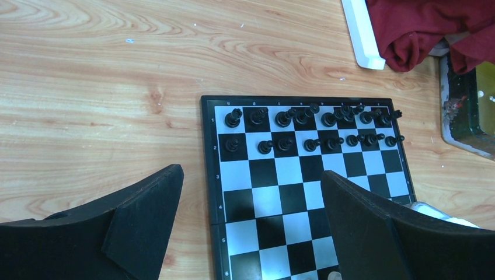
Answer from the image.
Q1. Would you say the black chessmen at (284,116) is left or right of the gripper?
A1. Right.

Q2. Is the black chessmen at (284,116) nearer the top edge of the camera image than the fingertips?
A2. Yes.

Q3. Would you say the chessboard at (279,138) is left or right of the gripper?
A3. Right.

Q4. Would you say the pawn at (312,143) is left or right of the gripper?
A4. Right.

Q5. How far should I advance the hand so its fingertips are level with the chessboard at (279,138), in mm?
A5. 115 millimetres.

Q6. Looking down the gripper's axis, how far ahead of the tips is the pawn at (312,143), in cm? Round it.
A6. 11 centimetres.

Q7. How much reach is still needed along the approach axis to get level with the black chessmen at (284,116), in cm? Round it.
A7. 13 centimetres.

